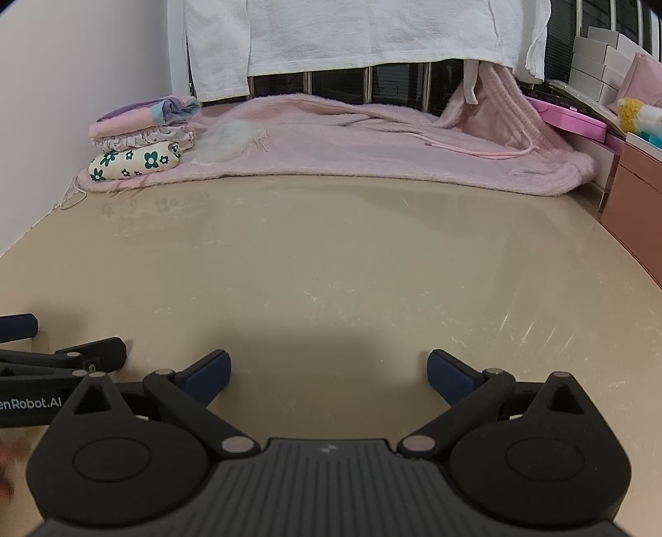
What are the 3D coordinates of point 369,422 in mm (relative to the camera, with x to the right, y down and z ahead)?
(19, 74, 137)

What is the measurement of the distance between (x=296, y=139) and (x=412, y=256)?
12.40 inches

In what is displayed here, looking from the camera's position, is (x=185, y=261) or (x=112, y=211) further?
(x=112, y=211)

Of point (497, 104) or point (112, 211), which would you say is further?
point (497, 104)

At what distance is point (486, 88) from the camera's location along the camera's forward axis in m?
0.48

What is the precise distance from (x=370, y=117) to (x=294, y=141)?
22.4 centimetres

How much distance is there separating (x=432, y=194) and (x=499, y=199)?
3.77 inches

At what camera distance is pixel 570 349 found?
6.42 inches

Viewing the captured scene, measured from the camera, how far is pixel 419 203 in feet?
1.09

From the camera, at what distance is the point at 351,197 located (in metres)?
0.34

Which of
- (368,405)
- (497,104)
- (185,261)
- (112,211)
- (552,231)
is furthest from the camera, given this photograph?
(497,104)

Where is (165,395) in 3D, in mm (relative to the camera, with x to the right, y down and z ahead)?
(-45, 34, 70)

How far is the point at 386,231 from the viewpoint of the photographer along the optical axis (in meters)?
0.28

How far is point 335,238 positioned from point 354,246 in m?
0.02

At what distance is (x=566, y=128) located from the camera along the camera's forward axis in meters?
0.38

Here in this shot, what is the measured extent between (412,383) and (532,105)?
577mm

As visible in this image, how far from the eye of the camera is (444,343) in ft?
0.58

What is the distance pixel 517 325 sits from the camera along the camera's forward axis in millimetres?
184

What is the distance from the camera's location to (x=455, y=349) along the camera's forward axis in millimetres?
171

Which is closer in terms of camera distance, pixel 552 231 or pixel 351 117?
pixel 552 231

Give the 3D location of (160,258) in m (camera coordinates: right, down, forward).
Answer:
(-0.151, -0.010, 0.248)

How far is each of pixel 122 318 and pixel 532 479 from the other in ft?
0.80

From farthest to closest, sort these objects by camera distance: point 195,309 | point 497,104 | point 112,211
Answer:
point 497,104 → point 112,211 → point 195,309
